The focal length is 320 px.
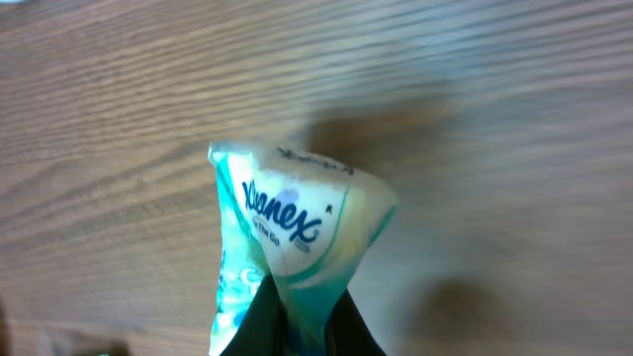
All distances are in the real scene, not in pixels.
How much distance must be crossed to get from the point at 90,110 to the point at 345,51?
0.510 ft

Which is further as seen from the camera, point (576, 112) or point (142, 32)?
point (142, 32)

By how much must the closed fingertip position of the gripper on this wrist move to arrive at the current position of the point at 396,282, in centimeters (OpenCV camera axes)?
(4.2, 1.9, 6.9)

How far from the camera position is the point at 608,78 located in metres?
0.122

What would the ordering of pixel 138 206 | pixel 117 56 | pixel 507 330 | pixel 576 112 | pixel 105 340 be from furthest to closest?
pixel 105 340 → pixel 138 206 → pixel 117 56 → pixel 507 330 → pixel 576 112

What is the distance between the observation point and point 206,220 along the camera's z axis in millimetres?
186

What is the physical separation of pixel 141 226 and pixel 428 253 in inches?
6.68

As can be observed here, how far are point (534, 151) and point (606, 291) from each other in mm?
70

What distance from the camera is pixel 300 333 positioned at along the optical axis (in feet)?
0.235

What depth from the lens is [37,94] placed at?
0.198 meters

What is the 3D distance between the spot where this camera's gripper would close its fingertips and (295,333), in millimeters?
23

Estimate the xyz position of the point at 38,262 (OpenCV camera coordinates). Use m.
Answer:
(-0.203, 0.063, 0.234)

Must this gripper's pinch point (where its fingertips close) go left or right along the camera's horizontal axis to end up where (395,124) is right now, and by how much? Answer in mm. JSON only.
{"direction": "right", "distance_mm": 37}

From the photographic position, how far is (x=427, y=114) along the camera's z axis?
0.142 metres

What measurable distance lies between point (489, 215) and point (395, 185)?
4.4 cm

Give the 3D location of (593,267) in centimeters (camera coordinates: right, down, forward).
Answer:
(12.2, 4.0, 13.8)

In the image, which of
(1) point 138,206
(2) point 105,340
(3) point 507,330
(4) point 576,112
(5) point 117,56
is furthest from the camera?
(2) point 105,340

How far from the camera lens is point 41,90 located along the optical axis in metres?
0.197

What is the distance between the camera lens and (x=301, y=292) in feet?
0.232

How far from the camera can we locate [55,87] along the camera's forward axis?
0.633 ft

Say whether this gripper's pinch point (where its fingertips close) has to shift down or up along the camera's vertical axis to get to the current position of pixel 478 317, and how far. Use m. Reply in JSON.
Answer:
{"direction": "down", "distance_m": 0.035}

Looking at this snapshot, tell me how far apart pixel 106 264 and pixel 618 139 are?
28.6cm

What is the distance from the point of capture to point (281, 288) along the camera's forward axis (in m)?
0.072

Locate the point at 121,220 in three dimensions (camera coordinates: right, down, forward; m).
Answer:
(-0.123, 0.028, 0.203)

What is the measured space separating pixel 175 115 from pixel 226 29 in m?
0.054

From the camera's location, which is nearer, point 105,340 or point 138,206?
point 138,206

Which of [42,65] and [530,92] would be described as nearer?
[530,92]
